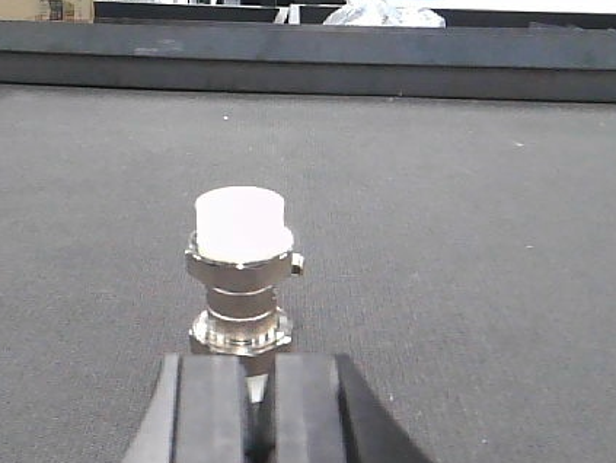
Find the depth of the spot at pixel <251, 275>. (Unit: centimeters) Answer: 29.9
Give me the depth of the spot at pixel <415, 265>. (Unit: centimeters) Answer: 48.7
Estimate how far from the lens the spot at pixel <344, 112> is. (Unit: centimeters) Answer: 83.1
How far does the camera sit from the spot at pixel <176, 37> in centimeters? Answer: 88.9
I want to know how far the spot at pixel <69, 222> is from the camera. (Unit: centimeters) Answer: 53.8
